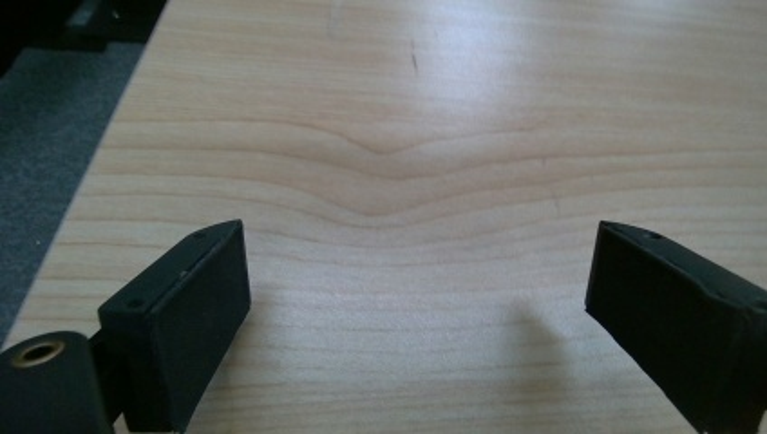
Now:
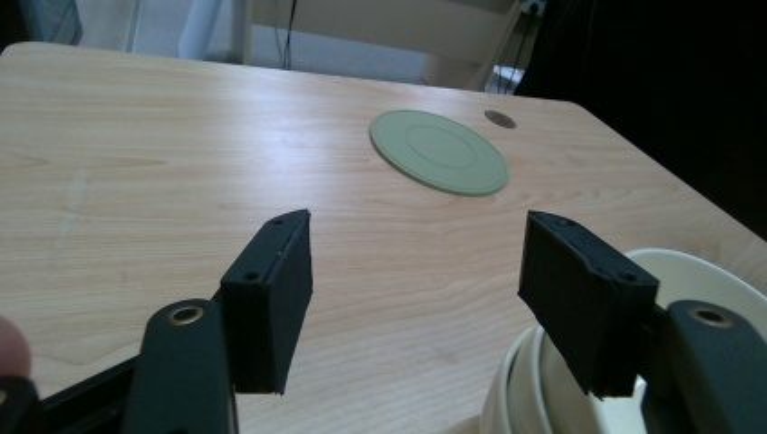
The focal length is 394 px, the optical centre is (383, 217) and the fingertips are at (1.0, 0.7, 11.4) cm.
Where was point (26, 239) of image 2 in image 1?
[302, 4]
